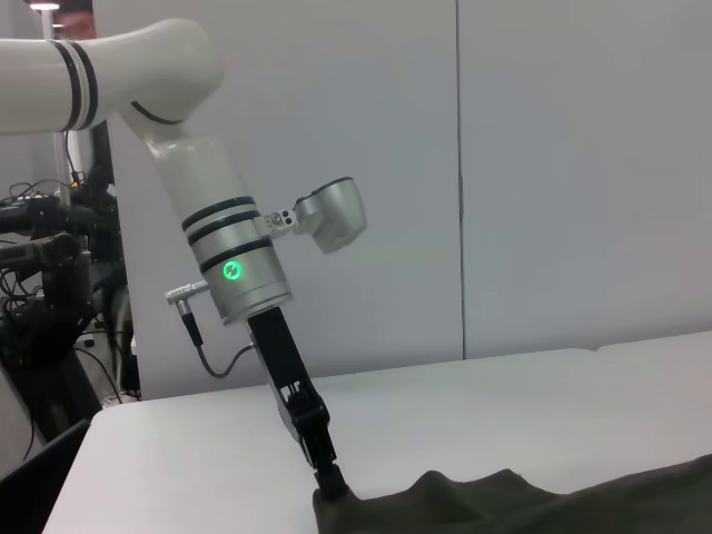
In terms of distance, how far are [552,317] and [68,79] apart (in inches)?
25.73

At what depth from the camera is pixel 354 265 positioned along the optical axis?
31.77 inches

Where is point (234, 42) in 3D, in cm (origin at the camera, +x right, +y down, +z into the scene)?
(-13.7, -24.3, 72.6)

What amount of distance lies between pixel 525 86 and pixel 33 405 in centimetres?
137.8

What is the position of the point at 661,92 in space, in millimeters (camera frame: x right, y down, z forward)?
(363, -215, 827)

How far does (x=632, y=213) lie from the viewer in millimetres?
856

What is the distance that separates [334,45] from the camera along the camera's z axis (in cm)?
74.3

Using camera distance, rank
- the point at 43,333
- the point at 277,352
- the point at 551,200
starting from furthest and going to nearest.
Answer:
the point at 43,333
the point at 551,200
the point at 277,352

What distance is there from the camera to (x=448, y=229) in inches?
32.12

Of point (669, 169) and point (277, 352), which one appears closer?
point (277, 352)

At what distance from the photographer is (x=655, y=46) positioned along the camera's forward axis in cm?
81.2

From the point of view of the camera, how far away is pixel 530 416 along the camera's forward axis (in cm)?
66.2

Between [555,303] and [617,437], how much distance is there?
27.9cm

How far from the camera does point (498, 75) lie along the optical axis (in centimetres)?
78.2

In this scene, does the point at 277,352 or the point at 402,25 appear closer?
the point at 277,352

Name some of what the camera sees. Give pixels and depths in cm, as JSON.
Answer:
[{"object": "grey wall", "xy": [557, 167], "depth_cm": 82.3}]

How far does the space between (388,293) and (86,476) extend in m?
0.387

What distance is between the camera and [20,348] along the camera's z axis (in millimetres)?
1481
